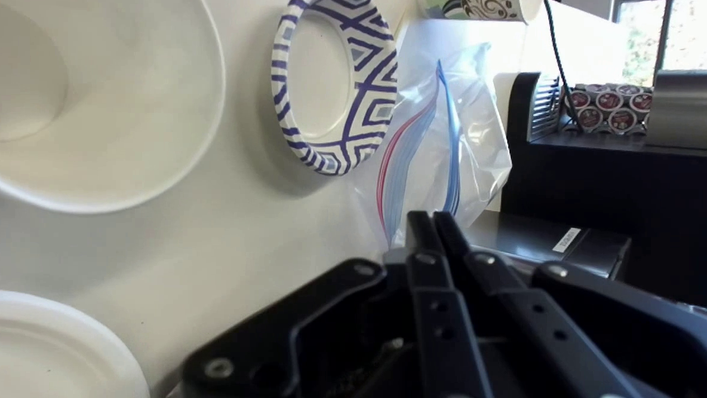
From the viewpoint of this photo, the surface at <58, 55> is 8 inches away.
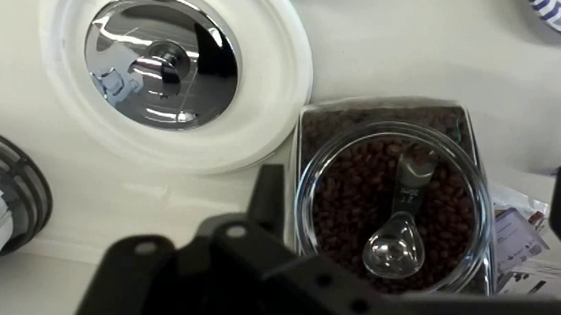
From the viewpoint of this photo, the ladle near <393, 250> is 13 inches away.
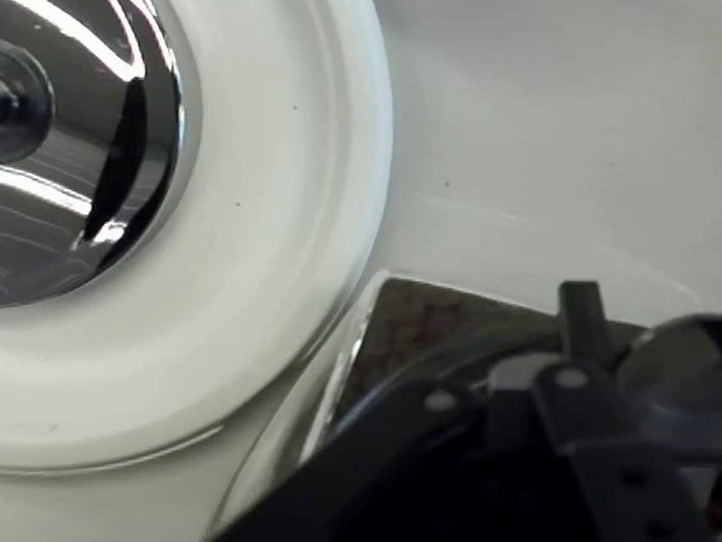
From the viewpoint of this photo, the plate near <299, 116> is 11 inches away.
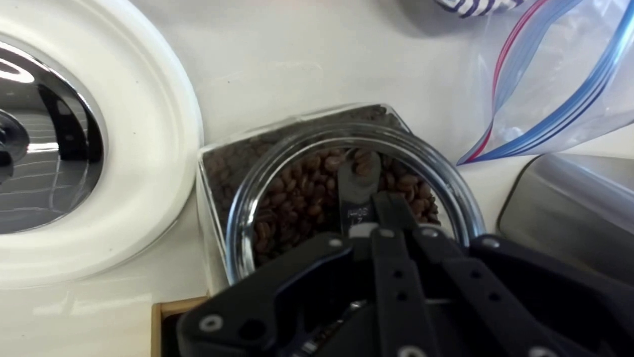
From the viewpoint of this photo, the surface at <45, 335> is 13 inches away.
